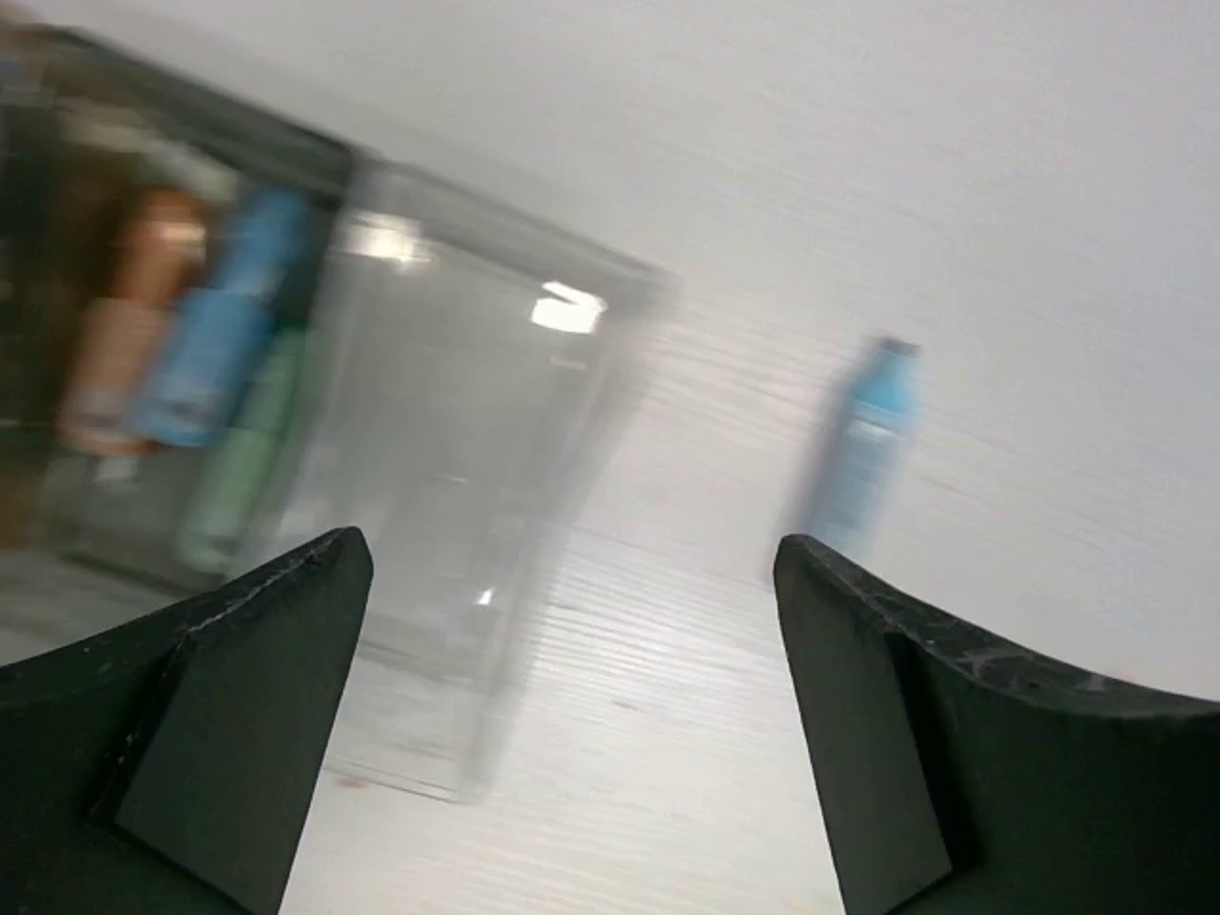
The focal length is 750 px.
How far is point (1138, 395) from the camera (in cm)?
29.3
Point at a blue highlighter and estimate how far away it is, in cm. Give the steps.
Pixel: (868, 439)
Endpoints: (835, 436), (895, 457)
Size in pixels = √((895 − 835)² + (457 − 436)²) = 64 px
Actual size ≈ 2.5 cm
Distance from the camera = focal length × actual size ÷ size in pixels = 750 × 2.5 ÷ 64 = 29.3 cm
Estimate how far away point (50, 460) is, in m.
0.227
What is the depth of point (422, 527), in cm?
26.3
